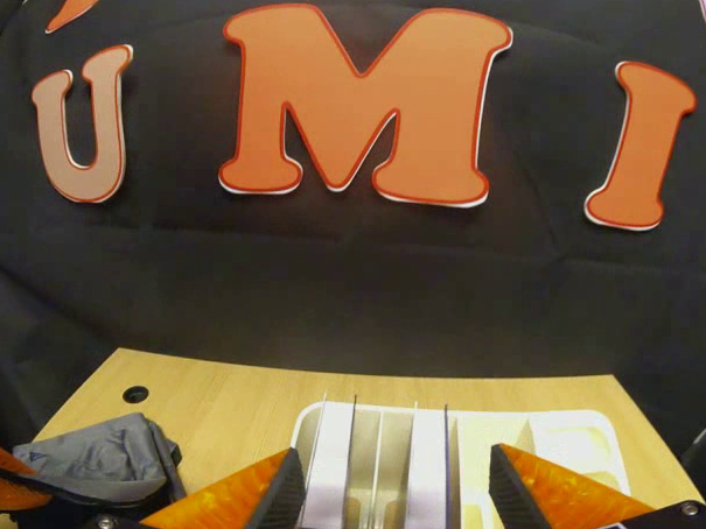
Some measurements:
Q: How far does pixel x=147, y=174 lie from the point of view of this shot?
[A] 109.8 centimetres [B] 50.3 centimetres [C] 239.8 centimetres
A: [B] 50.3 centimetres
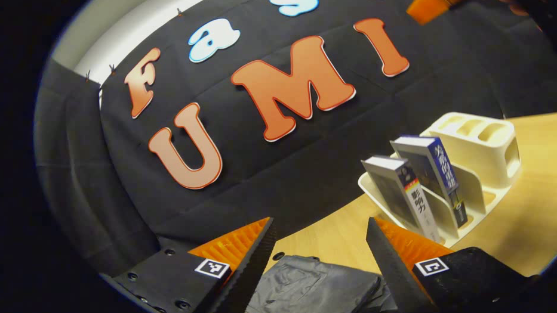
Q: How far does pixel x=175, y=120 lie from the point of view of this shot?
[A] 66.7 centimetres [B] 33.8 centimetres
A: [A] 66.7 centimetres
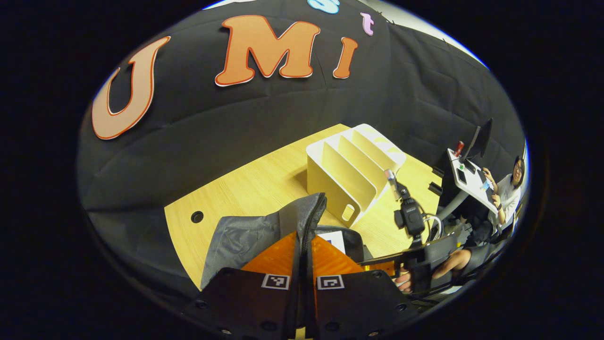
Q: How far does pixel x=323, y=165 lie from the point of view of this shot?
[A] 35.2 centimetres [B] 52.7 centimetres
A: [B] 52.7 centimetres
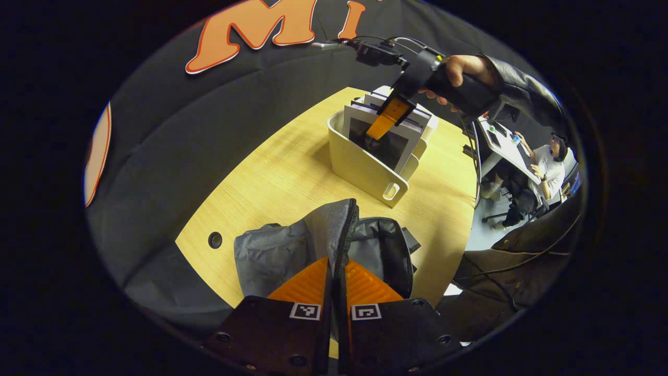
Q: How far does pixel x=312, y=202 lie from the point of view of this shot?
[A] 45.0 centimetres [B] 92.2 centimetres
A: [A] 45.0 centimetres
